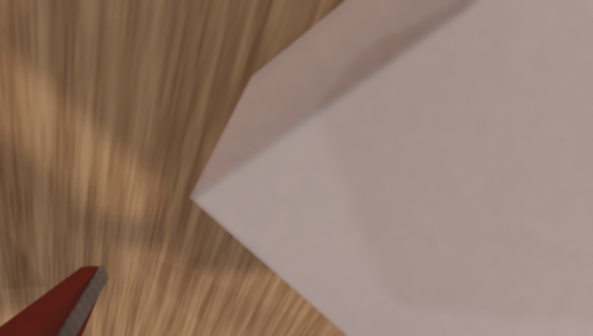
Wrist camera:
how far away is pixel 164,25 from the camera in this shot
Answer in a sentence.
I'd estimate 7.6 cm.
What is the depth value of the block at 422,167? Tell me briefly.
Approximately 3.4 cm.
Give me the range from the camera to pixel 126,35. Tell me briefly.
Somewhere near 7.7 cm.
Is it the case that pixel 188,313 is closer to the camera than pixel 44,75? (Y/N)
N
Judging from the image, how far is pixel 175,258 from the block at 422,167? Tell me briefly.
Just about 10.4 cm.
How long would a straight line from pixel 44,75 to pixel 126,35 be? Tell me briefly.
Around 2.6 cm.
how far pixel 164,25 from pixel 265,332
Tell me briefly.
Just about 12.0 cm.
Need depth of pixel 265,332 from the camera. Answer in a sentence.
The depth is 13.6 cm.
